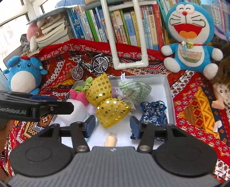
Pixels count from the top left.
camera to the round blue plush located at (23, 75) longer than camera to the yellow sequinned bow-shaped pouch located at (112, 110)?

yep

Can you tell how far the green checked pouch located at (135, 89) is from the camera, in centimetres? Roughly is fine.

about 23 centimetres

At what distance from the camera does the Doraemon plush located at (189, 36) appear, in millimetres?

about 221 millimetres

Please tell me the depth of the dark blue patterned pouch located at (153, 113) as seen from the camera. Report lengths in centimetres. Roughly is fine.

about 20 centimetres

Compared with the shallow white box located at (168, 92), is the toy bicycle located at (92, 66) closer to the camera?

nope

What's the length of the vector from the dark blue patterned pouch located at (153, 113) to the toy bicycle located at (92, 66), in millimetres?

about 313 millimetres

